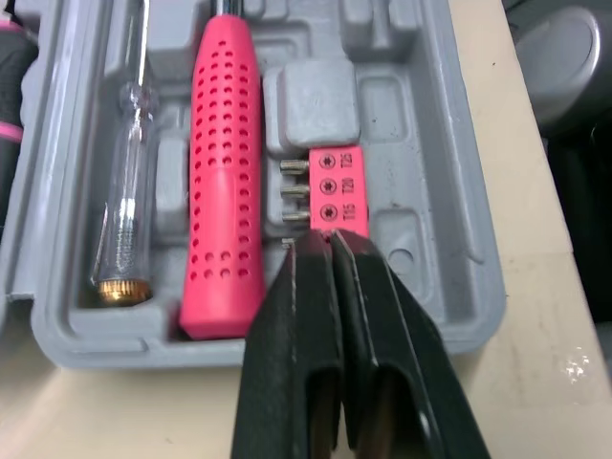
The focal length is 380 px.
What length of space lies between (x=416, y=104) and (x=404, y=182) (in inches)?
1.07

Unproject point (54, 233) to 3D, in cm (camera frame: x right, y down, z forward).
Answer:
(-6.6, 0.1, 9.7)

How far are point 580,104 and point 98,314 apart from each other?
1.018 ft

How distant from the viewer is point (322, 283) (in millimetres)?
72

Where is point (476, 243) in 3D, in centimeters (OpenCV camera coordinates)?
(4.4, 0.4, 9.7)

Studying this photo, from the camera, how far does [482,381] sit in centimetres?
11.7

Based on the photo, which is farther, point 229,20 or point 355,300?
point 229,20

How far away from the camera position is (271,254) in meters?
0.11

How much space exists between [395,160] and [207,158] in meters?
0.06

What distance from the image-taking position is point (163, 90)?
127 millimetres

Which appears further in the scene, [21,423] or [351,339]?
[21,423]

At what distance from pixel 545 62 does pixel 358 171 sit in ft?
0.81

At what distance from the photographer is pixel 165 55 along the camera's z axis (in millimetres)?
121

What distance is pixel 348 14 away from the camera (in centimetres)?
12.2

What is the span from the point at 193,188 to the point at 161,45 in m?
0.05

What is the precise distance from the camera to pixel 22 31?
123 mm

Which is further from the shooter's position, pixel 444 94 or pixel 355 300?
pixel 444 94

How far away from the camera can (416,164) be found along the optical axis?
121 mm

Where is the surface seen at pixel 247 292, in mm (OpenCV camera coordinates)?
(-15, 16, 98)

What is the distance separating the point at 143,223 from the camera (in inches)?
4.29

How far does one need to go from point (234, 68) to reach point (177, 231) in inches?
2.10
